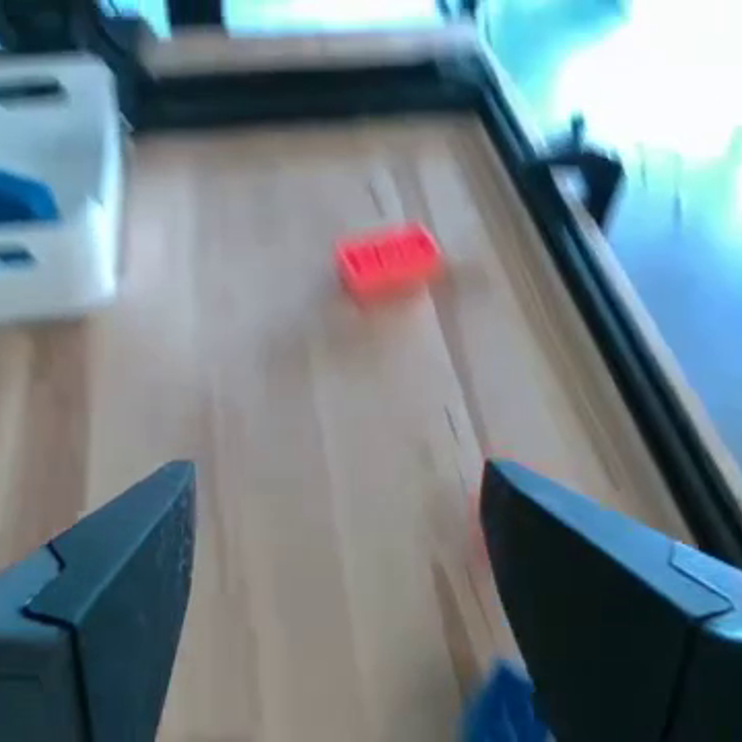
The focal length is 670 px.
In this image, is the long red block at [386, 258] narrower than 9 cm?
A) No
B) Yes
B)
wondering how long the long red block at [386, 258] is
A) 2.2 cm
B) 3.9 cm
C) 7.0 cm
C)
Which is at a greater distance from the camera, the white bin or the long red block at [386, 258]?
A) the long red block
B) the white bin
B)
